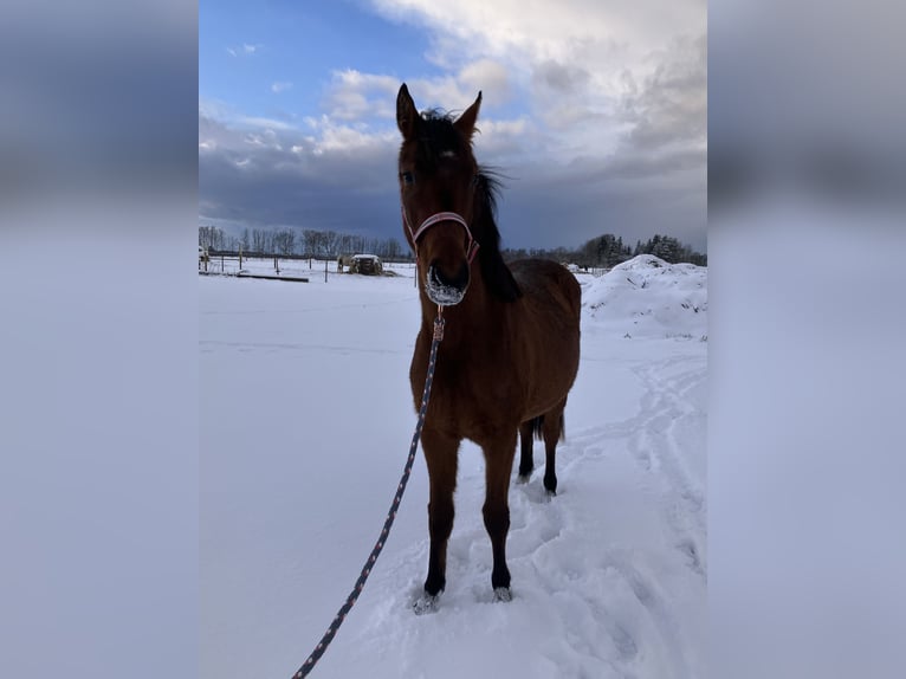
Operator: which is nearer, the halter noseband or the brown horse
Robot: The halter noseband.
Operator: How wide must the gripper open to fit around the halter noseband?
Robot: 24 centimeters.
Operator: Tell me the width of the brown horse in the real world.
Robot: 60 centimeters.
